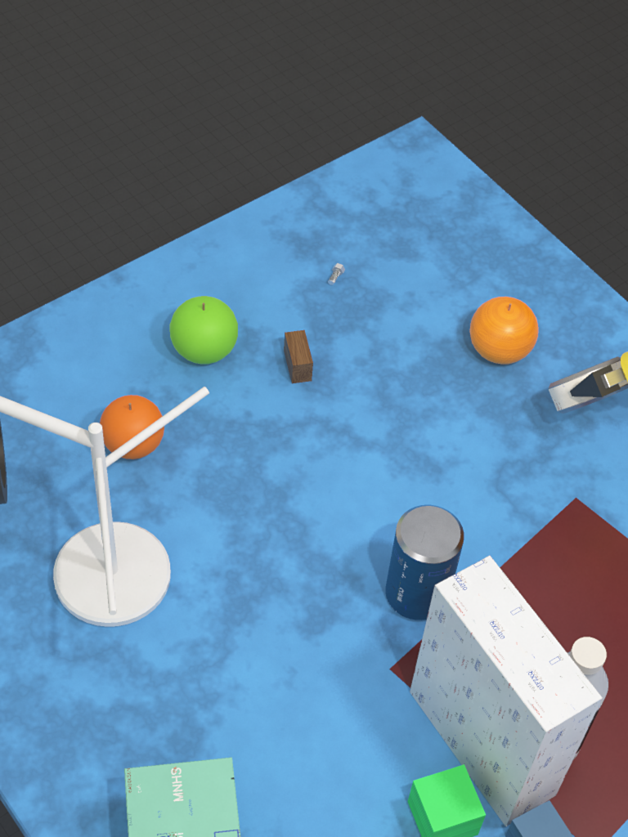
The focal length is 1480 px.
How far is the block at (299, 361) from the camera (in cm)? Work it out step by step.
Real size ≈ 5.8 cm
Endpoints: (292, 331), (304, 381)
Size in pixels = √((304 - 292)² + (381 - 331)²) = 51 px
Depth = focal length · real size / size in pixels = 1480 · 5.8 / 51 = 168.3 cm
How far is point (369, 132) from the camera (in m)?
2.945
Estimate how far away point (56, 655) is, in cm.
146.1
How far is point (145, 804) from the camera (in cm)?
129.4
